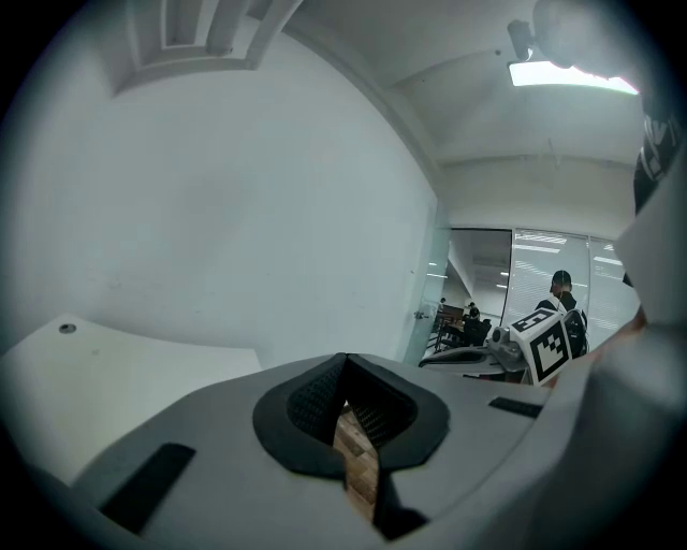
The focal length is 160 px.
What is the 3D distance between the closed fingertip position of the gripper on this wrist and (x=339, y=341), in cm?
95.1

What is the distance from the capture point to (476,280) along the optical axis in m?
5.599

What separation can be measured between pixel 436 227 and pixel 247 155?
186.4cm

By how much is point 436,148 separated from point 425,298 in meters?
2.209

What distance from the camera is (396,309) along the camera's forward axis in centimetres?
140.1

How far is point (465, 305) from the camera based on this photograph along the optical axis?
19.132ft

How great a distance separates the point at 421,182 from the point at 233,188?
1697 millimetres

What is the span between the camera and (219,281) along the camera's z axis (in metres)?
0.531

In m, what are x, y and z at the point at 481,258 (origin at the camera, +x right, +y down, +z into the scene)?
(4.612, -0.542, 4.496)

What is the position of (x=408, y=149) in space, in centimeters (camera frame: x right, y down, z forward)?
(61.4, -119.9, 127.2)

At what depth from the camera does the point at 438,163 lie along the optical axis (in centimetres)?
205.7

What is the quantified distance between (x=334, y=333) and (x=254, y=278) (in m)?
0.564

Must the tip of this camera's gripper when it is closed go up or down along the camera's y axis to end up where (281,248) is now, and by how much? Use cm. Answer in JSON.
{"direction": "up", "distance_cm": 16.7}

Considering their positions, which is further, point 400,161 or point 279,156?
point 400,161

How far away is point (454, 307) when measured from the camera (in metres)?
5.967

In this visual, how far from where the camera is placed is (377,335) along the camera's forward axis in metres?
1.253

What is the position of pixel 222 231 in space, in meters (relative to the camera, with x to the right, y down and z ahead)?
(-0.458, -0.162, 0.516)

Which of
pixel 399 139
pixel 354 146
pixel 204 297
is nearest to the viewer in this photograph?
pixel 204 297

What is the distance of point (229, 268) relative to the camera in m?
0.550

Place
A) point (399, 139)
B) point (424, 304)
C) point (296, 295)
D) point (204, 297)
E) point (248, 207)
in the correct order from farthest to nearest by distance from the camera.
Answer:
point (424, 304) → point (399, 139) → point (296, 295) → point (248, 207) → point (204, 297)

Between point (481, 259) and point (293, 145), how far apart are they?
6289 mm

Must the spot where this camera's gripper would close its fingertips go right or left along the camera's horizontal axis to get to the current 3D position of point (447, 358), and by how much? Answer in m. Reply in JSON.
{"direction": "right", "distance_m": 0.144}

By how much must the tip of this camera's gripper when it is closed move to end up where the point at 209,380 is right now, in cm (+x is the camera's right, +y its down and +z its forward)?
(-39.4, 25.2, 22.4)

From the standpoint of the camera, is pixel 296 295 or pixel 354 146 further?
pixel 354 146

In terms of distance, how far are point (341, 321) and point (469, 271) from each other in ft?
18.681

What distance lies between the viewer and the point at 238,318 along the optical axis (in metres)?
0.590

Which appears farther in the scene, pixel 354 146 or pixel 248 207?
pixel 354 146
